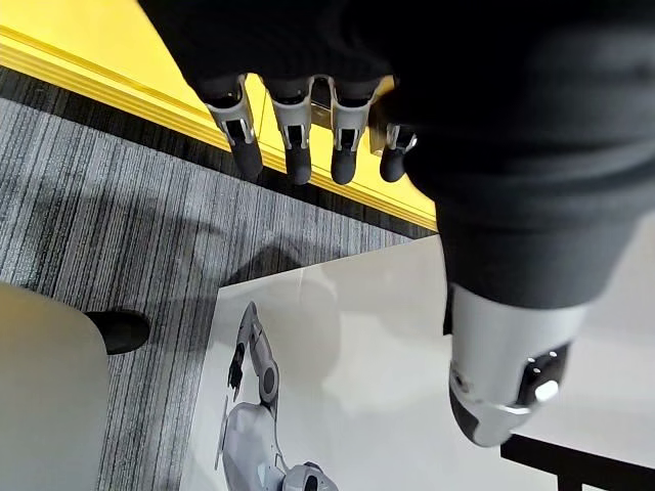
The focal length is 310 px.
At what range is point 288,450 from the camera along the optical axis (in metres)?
0.296

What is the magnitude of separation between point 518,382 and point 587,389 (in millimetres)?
87

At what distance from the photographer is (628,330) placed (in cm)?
12.5

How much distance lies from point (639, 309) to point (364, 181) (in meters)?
0.479

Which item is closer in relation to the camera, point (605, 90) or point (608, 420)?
point (605, 90)

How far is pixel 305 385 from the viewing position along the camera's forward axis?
0.297 m

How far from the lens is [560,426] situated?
0.446 feet

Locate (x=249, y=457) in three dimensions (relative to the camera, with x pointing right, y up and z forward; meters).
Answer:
(-0.101, -0.234, 0.353)

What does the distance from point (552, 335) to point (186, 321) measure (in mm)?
597

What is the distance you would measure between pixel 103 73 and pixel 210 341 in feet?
1.394

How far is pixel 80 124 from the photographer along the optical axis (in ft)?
1.718

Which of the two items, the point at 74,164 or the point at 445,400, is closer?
the point at 445,400

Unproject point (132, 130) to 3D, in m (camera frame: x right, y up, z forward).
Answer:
(-0.377, 0.228, 0.569)

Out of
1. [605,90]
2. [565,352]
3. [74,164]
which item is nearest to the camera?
[605,90]

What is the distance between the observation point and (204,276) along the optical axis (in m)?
0.591

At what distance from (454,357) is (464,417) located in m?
0.029

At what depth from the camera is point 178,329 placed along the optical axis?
1.801ft

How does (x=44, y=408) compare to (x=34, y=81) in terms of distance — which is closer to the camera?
(x=44, y=408)

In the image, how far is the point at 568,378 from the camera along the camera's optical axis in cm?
13.8

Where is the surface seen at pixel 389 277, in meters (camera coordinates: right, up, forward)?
(0.042, -0.018, 0.242)

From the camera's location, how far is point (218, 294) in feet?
1.949

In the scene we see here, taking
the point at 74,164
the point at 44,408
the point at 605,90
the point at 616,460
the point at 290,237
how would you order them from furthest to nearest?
the point at 290,237 > the point at 74,164 > the point at 44,408 > the point at 616,460 > the point at 605,90

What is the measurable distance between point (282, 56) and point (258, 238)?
24.55 inches
